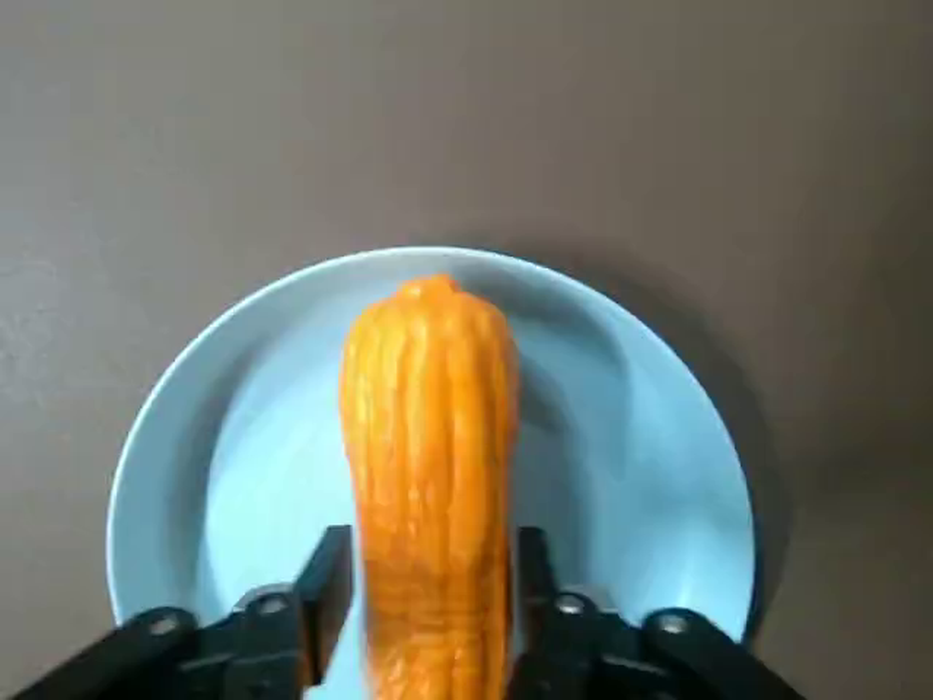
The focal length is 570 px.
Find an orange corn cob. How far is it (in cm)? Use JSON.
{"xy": [432, 438], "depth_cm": 12.1}
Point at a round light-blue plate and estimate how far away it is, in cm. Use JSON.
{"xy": [640, 483], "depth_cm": 17.1}
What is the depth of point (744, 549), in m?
0.165
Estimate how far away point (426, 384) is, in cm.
12.1
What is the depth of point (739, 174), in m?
0.161
